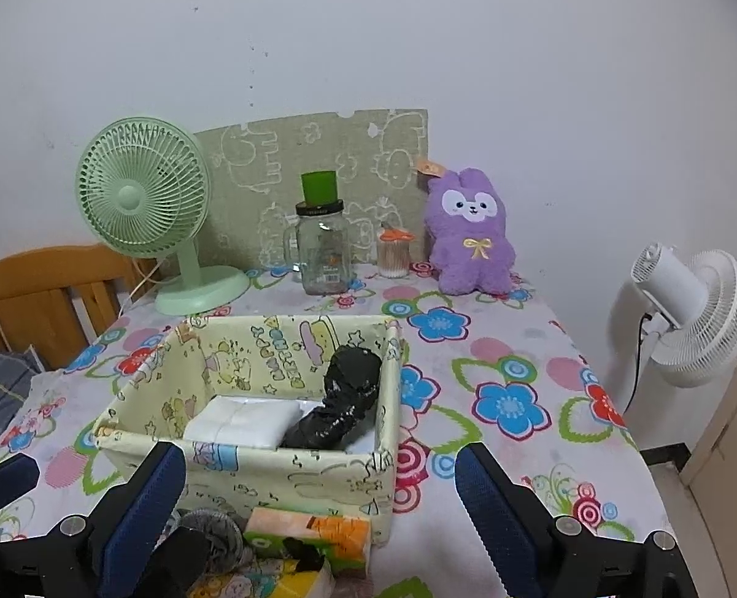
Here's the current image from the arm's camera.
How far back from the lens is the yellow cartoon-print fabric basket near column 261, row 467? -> 0.180m
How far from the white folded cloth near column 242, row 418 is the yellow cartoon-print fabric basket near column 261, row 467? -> 0.122m
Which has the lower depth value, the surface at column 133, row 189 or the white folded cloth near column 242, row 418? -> the white folded cloth near column 242, row 418
